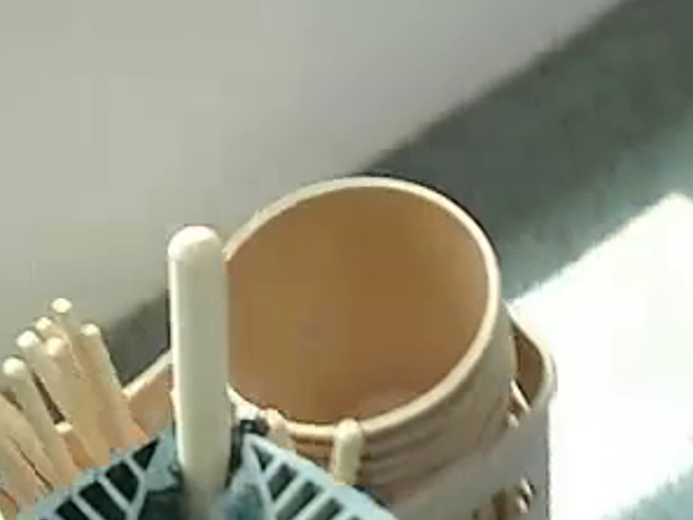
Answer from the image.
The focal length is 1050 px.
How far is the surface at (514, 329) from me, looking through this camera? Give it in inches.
around 11.6 inches
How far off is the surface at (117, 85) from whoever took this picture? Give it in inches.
around 17.2 inches
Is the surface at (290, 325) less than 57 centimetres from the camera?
yes
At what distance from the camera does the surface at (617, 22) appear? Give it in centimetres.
around 60.8 centimetres
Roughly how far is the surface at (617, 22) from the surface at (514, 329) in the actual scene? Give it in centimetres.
around 36.2 centimetres
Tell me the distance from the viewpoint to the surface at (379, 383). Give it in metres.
around 0.324 metres
